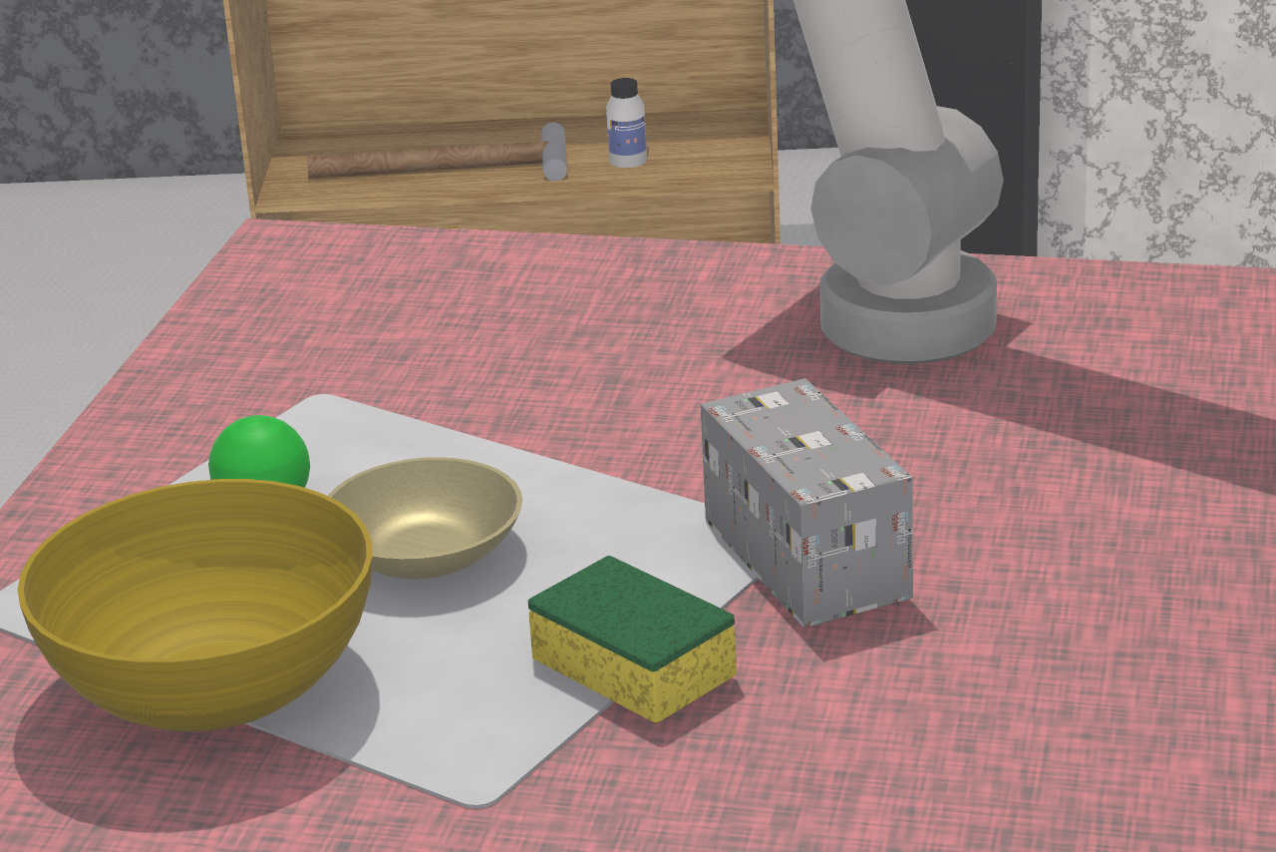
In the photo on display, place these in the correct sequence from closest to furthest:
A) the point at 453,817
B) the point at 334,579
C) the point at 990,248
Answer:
the point at 453,817 < the point at 334,579 < the point at 990,248

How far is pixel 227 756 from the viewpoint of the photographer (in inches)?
53.44

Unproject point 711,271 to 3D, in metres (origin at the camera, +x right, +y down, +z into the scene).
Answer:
(0.048, -0.102, 1.824)

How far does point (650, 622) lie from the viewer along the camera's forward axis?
4.506 ft

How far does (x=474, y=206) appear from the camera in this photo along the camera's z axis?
3.31 metres

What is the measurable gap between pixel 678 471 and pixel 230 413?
0.29 m

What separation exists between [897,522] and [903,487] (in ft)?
0.07

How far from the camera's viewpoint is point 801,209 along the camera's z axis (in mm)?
3778

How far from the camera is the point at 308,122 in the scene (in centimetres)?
326.3

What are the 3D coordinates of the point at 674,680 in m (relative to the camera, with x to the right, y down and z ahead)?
(0.018, 0.125, 1.356)

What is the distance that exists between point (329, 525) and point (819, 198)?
1.351 feet

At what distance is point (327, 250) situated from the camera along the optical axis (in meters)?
1.89

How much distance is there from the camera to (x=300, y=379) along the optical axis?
5.629ft

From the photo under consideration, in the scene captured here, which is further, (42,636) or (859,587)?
(859,587)

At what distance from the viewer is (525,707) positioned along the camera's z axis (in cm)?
137.8

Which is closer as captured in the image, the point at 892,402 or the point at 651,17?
the point at 892,402

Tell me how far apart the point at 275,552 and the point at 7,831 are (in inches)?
8.59
